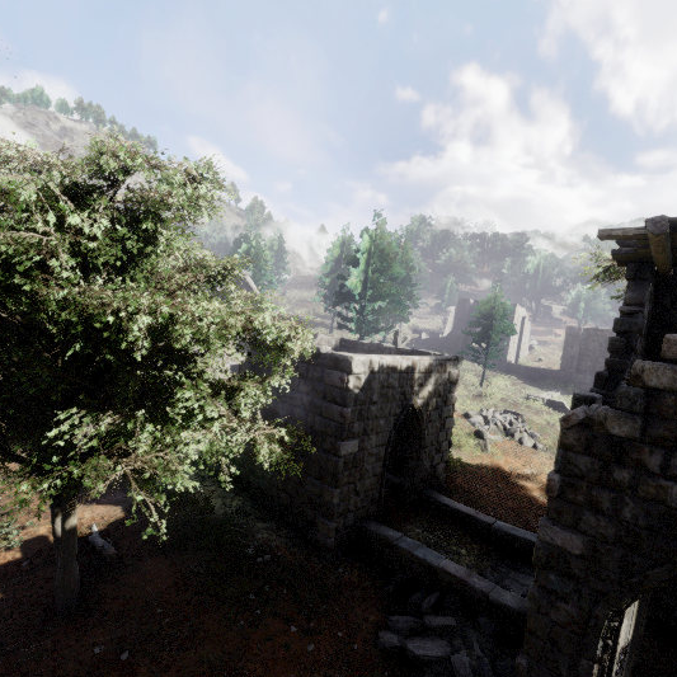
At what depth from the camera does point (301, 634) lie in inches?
304

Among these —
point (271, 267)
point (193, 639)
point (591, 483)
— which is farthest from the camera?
point (271, 267)

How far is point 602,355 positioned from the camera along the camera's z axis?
3593 cm

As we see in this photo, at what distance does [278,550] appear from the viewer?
10.0 m

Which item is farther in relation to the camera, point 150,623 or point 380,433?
point 380,433

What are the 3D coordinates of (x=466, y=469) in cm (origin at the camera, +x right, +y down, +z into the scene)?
(531, 544, 1644)

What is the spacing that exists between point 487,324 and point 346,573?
983 inches

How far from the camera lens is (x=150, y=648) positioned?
6944 millimetres

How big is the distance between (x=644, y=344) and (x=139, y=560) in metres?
12.9

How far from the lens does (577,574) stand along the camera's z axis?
636 centimetres

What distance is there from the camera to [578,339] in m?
36.9

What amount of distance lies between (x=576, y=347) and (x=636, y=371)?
117ft

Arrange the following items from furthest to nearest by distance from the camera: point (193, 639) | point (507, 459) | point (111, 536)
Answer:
point (507, 459), point (111, 536), point (193, 639)

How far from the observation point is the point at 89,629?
716cm

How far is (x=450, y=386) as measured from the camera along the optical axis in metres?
13.8

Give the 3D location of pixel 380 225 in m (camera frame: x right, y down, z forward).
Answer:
(2.84, -7.49, 27.49)

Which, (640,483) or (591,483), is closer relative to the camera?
(640,483)

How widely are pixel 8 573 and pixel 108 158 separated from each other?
9274mm

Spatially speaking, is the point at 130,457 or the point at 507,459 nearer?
the point at 130,457

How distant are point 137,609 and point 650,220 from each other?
1108cm

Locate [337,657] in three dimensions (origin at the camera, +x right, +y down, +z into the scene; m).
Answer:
(-0.02, 5.97, 7.35)

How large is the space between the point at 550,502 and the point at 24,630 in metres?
9.54

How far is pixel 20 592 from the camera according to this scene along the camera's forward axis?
8.15 metres
